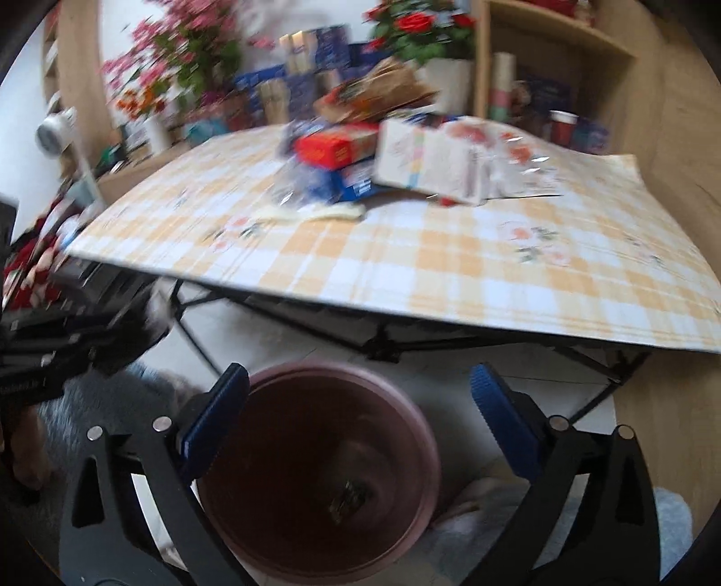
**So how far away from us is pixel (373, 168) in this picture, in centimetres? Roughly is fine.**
about 24 cm

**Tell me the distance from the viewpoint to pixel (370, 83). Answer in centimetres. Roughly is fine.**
about 24 cm

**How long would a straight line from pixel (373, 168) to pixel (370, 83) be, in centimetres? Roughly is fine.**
about 11 cm

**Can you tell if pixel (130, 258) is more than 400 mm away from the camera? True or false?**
false

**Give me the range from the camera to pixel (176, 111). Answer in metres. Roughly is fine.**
about 0.84 m

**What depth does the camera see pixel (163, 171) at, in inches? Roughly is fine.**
about 19 in

